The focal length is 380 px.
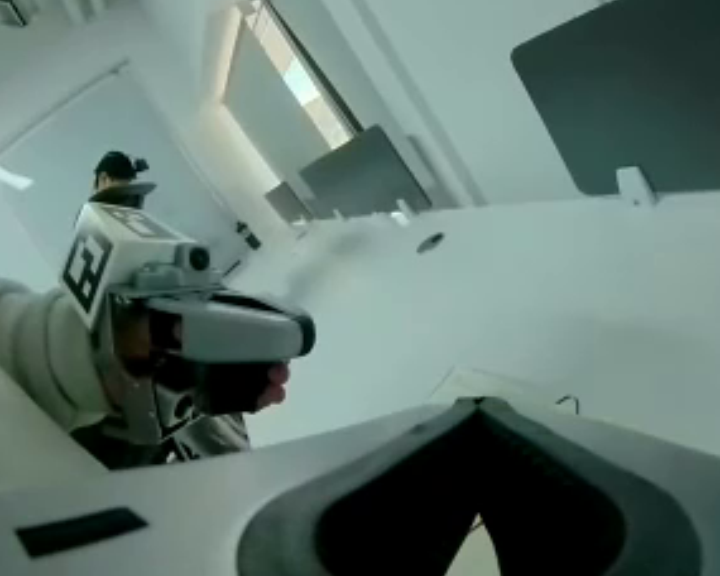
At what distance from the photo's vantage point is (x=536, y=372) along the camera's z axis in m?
0.35

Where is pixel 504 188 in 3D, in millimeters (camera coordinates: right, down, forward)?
(309, -216, 769)

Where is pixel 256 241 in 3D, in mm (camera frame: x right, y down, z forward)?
(-711, -304, 2672)

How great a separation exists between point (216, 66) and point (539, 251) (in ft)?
7.11

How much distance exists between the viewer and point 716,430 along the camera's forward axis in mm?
186

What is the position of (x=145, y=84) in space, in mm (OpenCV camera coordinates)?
(-1571, -1308, 2407)

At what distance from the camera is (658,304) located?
0.29 metres

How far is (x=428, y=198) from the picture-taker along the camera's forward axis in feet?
2.88

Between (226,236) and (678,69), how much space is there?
2.74 metres

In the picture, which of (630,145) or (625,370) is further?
(630,145)

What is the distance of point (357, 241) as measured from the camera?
3.773 feet

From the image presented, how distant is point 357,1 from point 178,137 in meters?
2.28

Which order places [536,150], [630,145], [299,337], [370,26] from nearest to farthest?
[299,337] → [630,145] → [536,150] → [370,26]

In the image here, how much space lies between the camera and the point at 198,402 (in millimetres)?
284

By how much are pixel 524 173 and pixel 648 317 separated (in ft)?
1.57

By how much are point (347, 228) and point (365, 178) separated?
13.09 inches

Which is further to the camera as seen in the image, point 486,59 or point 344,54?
point 344,54

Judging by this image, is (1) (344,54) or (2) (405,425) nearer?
(2) (405,425)

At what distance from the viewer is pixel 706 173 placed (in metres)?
0.29

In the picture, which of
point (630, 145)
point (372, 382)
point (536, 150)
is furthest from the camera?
point (536, 150)

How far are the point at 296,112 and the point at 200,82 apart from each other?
0.83 metres

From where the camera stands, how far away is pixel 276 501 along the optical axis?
2.68 inches

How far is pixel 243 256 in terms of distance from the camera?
270.6 centimetres
